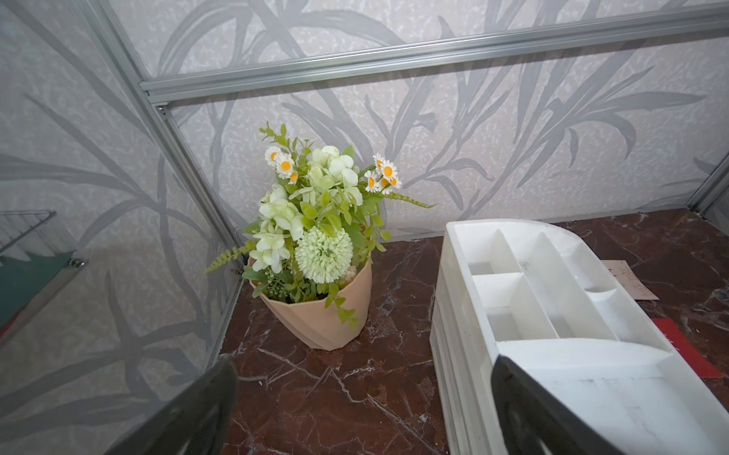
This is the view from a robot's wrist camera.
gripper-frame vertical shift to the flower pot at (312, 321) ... Down by 19.5 centimeters.
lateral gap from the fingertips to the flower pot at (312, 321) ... Left by 7.3 centimeters.
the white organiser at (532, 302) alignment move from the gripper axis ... Right by 17.2 centimeters, down by 9.3 centimeters.
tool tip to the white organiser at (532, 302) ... 23.8 centimeters.
